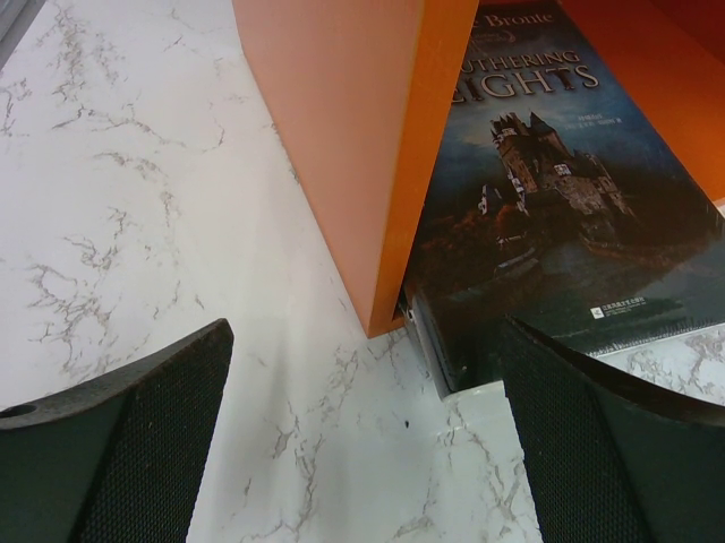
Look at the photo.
Q1. State the lateral offset of the dark blue book located at [564, 221] with respect to the gripper tips. Measure in cm. Roughly is fine.
A1. 9 centimeters right

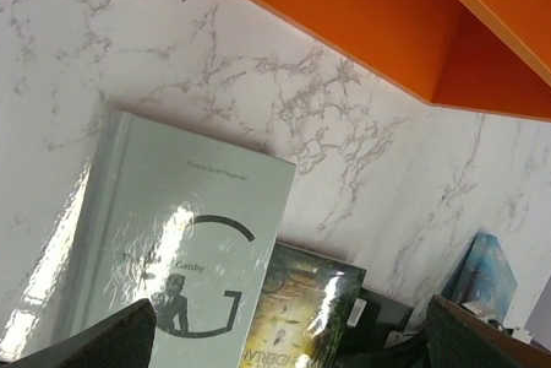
Q2. State the lateral offset of the light blue book located at [183, 209] with respect to the gripper tips. Measure in cm. Roughly is fine.
A2. 8 centimeters left

